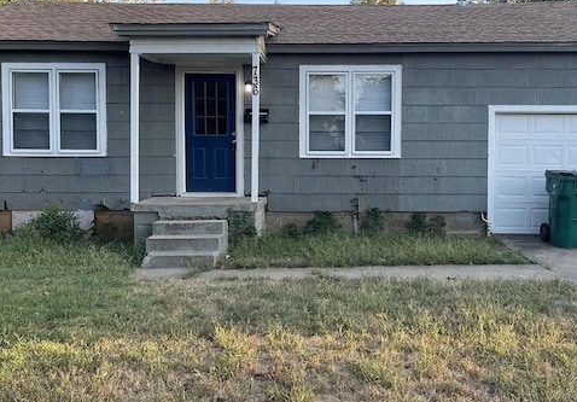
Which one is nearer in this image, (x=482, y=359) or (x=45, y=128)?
(x=482, y=359)

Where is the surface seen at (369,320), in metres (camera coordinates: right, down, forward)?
(0.65, 0.95, 4.12)

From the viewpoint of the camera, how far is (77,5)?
404 inches

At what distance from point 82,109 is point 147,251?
3140 millimetres

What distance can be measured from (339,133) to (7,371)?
613 cm

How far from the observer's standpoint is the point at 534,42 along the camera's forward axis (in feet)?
25.5

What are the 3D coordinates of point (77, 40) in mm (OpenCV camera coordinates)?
(-3253, -2493, 8142)

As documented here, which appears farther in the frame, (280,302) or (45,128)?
(45,128)

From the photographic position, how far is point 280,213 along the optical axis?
8472 mm

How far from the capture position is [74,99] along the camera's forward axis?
28.0 feet

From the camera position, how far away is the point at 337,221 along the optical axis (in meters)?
8.42

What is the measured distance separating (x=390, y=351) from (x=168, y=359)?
147 cm

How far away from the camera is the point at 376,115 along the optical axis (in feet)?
27.4

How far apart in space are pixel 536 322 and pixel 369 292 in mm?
1538

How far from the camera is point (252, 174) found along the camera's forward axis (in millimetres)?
7568

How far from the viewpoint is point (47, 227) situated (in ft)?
26.4

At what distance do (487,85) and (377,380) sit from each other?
21.1 feet

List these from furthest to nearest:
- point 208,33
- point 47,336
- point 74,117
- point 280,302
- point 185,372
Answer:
point 74,117, point 208,33, point 280,302, point 47,336, point 185,372

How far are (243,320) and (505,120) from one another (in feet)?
19.9

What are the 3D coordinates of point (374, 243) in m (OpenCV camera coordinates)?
(1.26, 0.61, 7.46)

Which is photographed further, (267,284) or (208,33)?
(208,33)

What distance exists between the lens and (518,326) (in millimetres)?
3919

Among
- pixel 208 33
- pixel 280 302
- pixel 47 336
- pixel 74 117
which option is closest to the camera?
pixel 47 336
